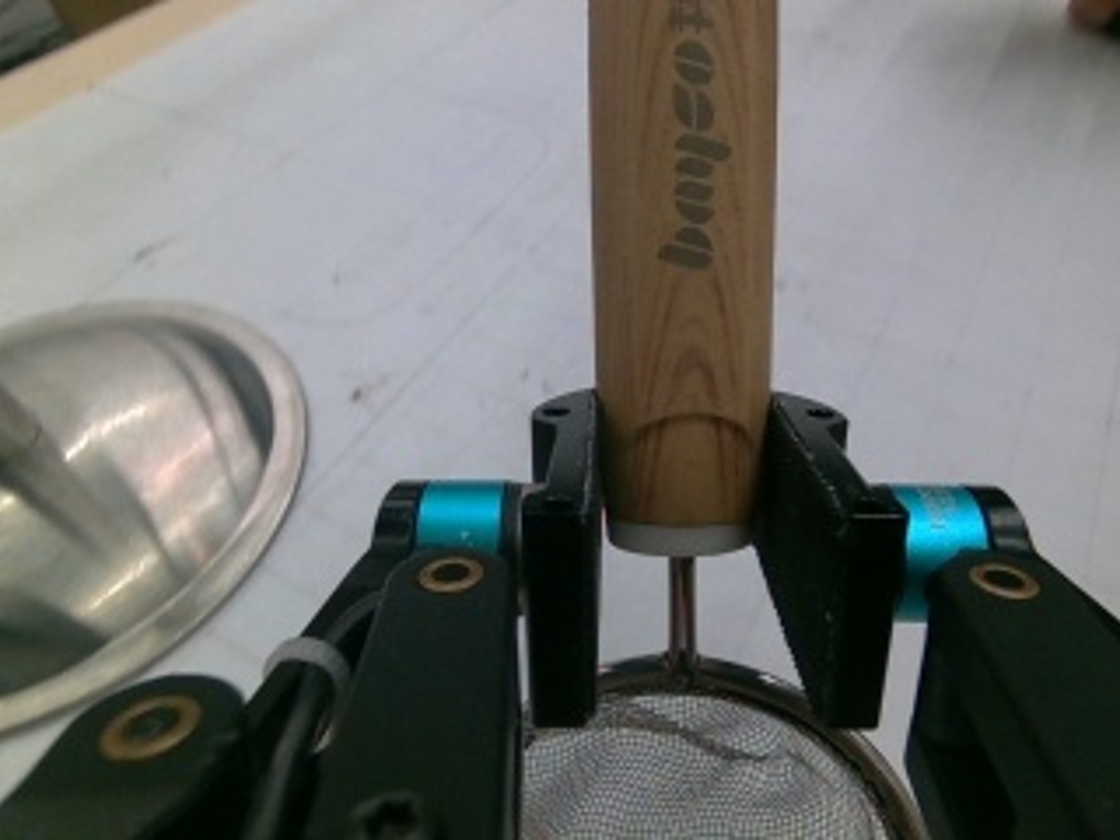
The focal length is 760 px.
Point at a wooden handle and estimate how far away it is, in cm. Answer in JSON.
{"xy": [684, 54], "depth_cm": 9.0}
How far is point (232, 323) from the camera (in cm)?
25.8
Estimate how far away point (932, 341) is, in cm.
25.3
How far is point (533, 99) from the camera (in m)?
0.352
